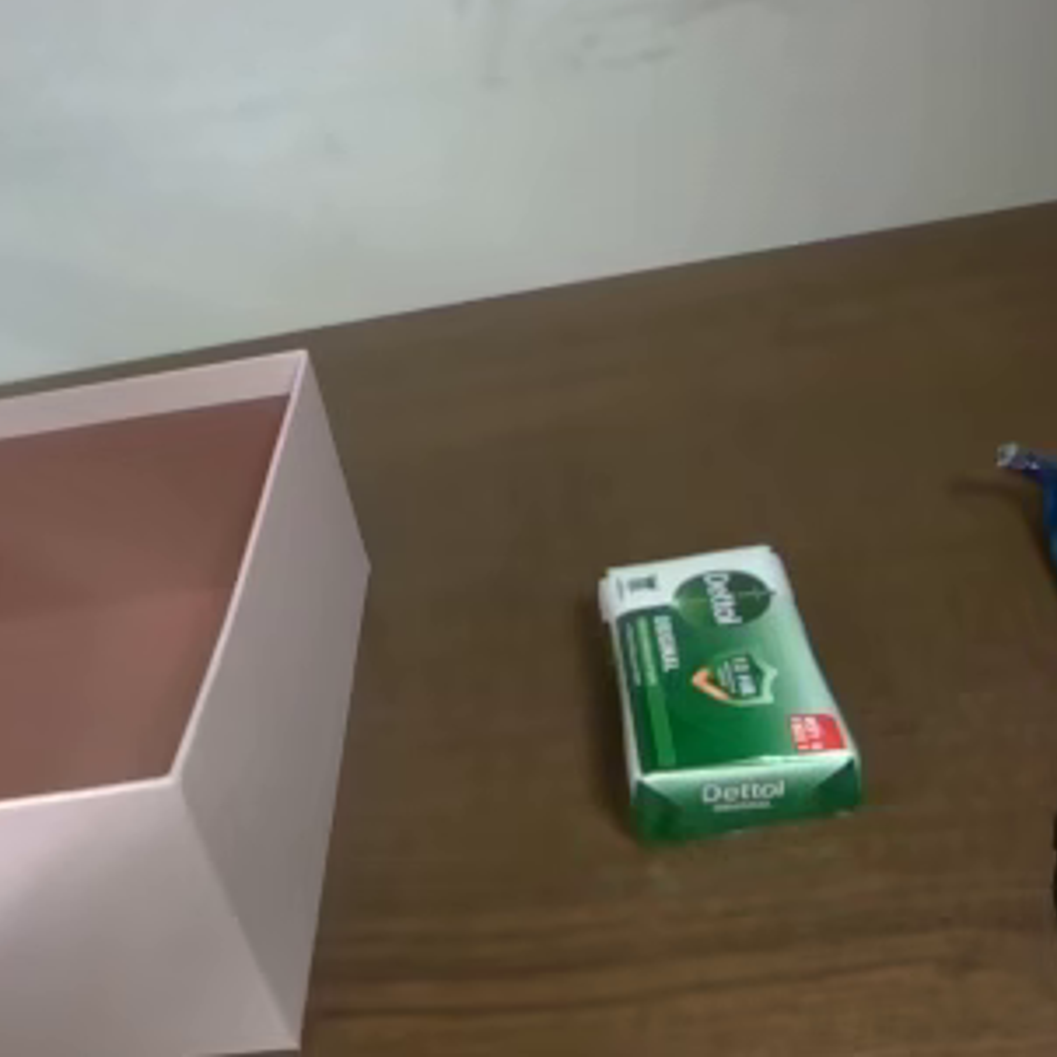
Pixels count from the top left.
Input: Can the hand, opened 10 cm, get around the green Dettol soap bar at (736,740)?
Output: yes
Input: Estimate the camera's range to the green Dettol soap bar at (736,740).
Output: 28.7 cm
